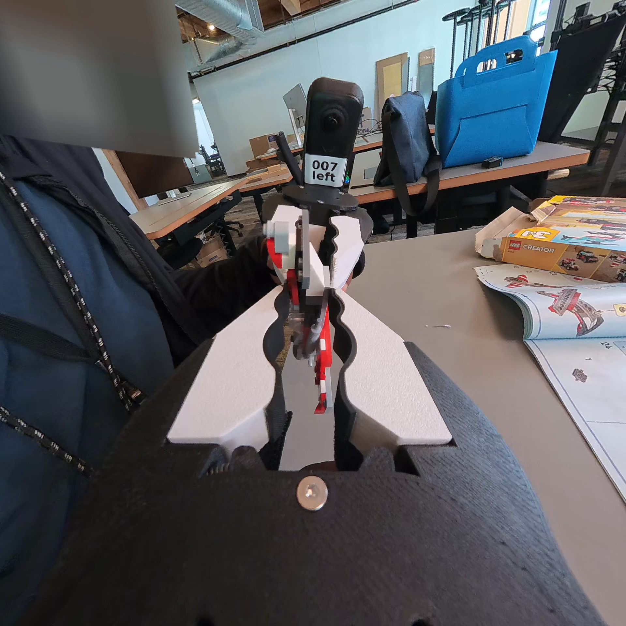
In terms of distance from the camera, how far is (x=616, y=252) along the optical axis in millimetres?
325

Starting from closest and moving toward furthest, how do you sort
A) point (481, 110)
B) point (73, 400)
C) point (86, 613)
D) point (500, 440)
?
point (86, 613), point (500, 440), point (73, 400), point (481, 110)

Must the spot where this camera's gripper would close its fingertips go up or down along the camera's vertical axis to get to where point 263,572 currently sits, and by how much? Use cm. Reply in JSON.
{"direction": "down", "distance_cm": 5.5}

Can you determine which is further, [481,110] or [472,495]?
[481,110]

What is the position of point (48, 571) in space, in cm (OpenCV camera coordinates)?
(-17.8, 17.4, 17.7)

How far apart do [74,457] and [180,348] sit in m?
0.149

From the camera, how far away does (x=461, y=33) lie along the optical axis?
15.500 ft

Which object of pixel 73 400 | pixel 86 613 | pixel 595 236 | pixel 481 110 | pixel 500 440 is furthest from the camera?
pixel 481 110

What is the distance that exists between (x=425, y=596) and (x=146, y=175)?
2493mm

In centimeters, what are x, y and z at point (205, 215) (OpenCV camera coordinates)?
(-70.7, -64.6, 173.3)

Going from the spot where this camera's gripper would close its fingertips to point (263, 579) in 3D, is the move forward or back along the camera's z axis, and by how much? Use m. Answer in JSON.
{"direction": "back", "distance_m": 0.112}

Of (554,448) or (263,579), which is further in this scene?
(554,448)

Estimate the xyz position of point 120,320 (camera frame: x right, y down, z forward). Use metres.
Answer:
(-0.189, 0.007, 0.258)

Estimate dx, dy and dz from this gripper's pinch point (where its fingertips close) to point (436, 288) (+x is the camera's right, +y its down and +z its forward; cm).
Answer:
(19.9, -2.5, 26.6)

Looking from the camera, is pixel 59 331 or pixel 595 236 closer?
pixel 59 331

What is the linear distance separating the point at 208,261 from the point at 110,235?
2585 mm

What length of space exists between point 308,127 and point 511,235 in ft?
1.188

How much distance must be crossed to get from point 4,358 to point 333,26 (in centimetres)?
729.7

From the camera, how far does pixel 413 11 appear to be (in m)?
4.724

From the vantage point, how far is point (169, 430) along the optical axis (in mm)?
64

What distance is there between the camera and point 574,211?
0.421 meters

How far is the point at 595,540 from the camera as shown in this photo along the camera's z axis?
6.67 inches

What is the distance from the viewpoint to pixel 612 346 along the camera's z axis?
10.54 inches

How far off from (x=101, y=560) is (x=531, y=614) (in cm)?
6.6

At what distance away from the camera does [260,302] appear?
11.6 cm

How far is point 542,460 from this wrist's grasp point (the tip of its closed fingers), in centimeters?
23.4

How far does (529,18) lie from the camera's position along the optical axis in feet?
14.223
